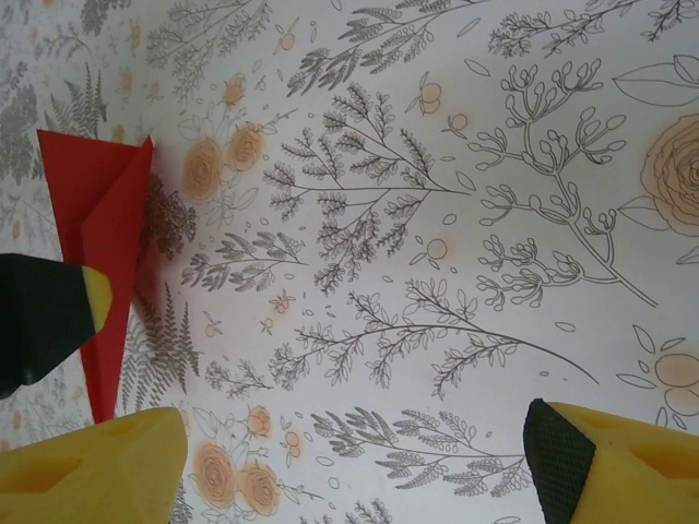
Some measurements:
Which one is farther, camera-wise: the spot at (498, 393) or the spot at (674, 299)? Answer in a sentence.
Checking the spot at (498, 393) against the spot at (674, 299), the farther from the camera turns out to be the spot at (498, 393).

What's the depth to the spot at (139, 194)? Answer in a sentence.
Looking through the camera, the spot at (139, 194) is about 11.9 inches away.

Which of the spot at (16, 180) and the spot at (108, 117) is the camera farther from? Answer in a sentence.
Comparing how far the spot at (16, 180) and the spot at (108, 117) are from the camera, the farther is the spot at (16, 180).

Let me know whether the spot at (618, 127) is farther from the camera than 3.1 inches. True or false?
true

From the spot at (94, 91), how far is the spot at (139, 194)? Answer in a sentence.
Taking depth into account, the spot at (94, 91) and the spot at (139, 194) are 5.5 inches apart.

